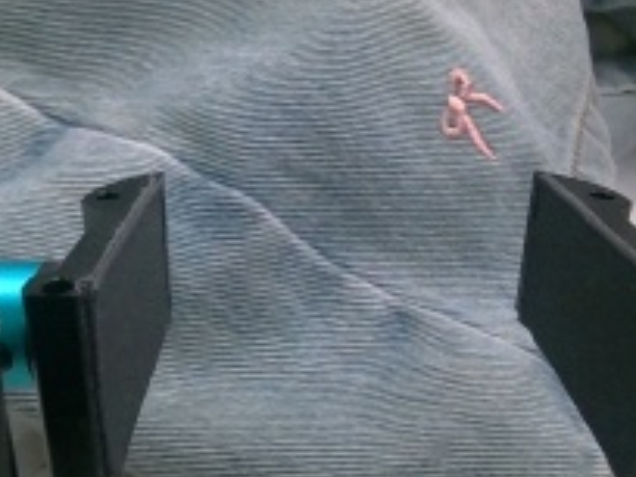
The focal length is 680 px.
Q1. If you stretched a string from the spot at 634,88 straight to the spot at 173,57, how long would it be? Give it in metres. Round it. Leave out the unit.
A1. 0.18

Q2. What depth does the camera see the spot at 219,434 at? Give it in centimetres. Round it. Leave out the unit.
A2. 10

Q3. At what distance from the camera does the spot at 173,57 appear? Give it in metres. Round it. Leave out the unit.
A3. 0.15

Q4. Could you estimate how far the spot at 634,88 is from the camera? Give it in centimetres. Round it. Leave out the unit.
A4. 25

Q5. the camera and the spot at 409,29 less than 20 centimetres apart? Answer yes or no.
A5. Yes.

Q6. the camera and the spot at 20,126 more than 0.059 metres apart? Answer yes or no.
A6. Yes.

